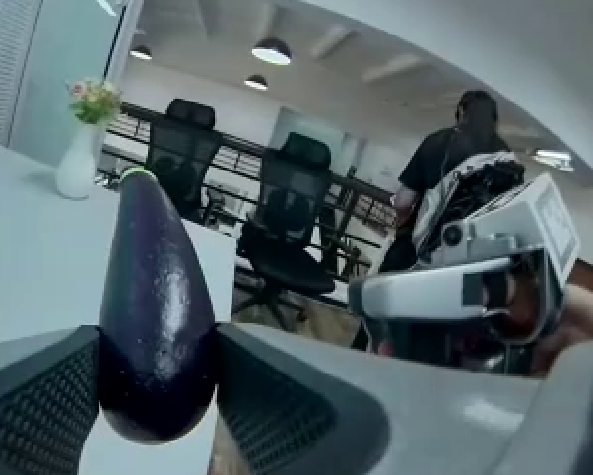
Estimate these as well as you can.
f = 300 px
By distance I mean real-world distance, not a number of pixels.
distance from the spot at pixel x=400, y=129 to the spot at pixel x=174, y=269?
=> About 4.70 meters
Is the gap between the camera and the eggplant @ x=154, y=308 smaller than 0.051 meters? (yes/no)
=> No
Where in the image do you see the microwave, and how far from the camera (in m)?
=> No microwave visible
